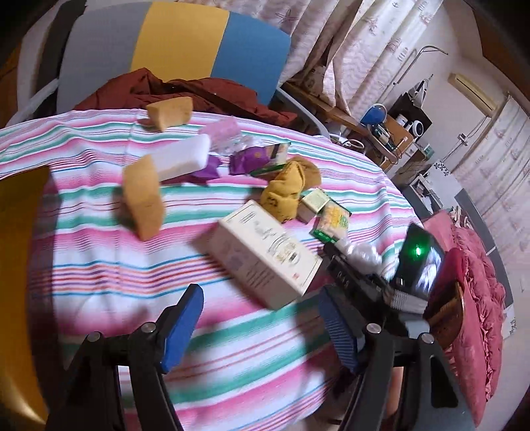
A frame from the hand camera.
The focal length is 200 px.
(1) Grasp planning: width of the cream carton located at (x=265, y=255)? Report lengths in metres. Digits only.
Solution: 0.097
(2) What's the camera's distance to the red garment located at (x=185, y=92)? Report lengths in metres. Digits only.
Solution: 0.453
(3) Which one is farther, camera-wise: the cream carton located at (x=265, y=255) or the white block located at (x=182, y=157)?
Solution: white block
